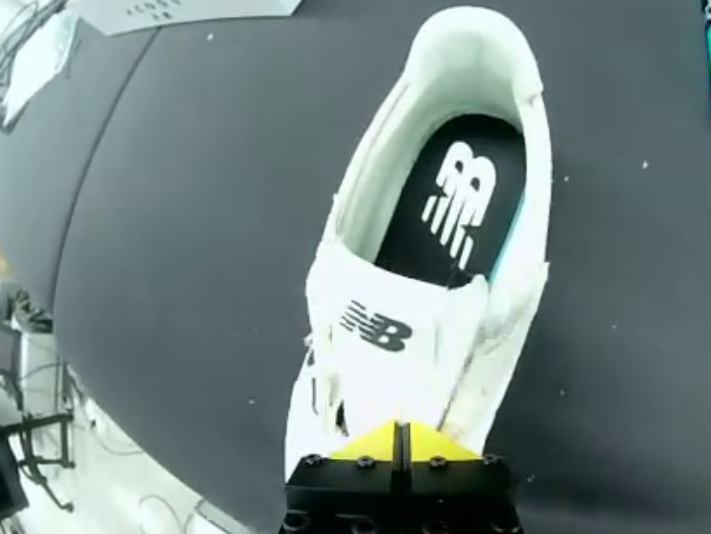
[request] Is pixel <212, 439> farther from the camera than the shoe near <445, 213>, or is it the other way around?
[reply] pixel <212, 439>
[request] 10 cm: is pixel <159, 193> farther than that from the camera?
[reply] yep
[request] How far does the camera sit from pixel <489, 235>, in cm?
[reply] about 16.3 cm
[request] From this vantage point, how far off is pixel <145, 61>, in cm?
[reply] about 33.4 cm
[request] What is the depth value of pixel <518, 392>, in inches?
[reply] about 7.4 in
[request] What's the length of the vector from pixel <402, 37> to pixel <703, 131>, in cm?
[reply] about 23.9 cm
